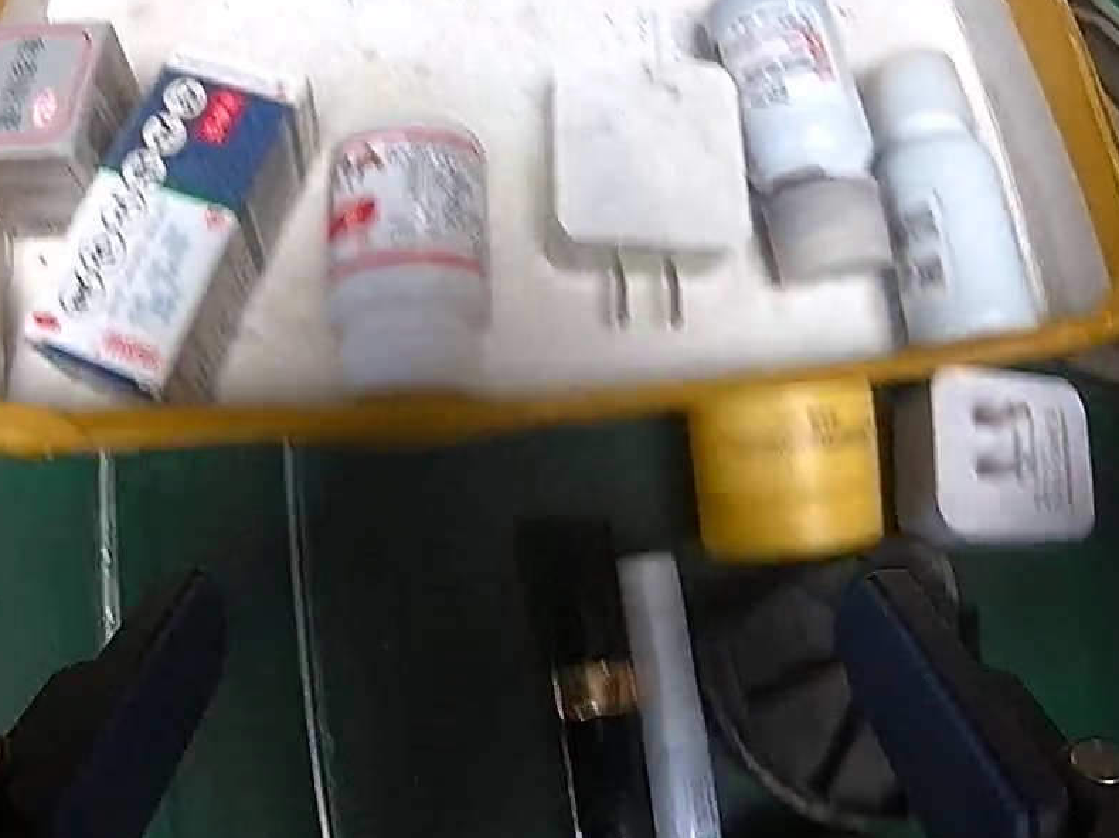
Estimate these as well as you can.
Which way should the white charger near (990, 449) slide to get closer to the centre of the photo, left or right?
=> left
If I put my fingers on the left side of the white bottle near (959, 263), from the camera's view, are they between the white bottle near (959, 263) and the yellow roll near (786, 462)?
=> yes
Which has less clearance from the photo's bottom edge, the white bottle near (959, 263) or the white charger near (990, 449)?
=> the white charger
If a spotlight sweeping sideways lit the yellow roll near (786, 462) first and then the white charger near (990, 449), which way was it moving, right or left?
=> right
